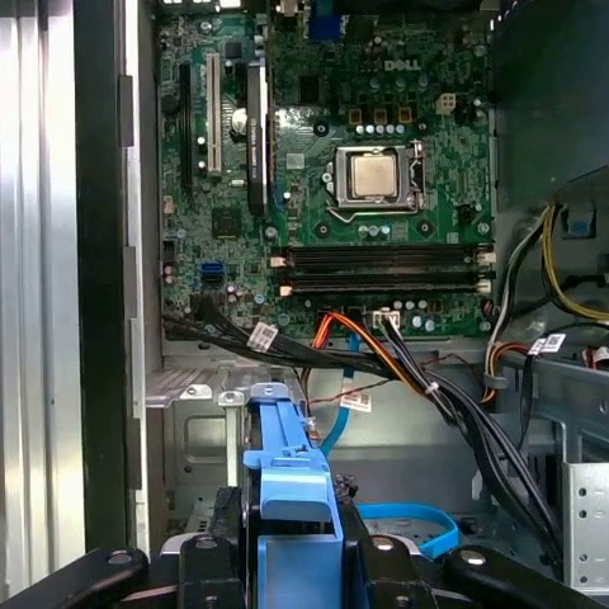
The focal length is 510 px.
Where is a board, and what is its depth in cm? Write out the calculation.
Location: (388, 70)
Edges: (162, 177), (489, 174)
Size in the image = sqrt((489 - 162)**2 + (177 - 174)**2) = 327 px
Actual size ~ 24.2 cm
Distance = focal length * actual size / size in the image = 510 * 24.2 / 327 = 37.7 cm
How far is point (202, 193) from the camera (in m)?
0.372
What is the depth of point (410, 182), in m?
0.367
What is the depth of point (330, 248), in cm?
36.5
